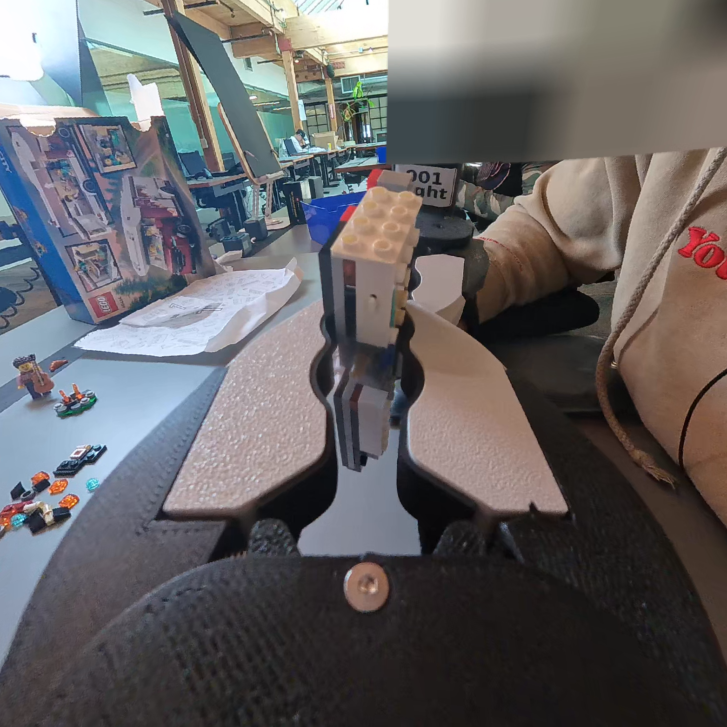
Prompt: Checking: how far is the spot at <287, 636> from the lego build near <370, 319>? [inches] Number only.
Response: 2.9

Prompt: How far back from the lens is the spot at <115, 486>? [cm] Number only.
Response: 6.9

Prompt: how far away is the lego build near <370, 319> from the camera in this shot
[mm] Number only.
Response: 104

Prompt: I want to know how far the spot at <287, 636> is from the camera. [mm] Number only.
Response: 49

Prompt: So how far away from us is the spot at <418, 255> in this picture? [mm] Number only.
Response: 223

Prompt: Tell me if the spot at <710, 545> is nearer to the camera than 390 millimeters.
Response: Yes.

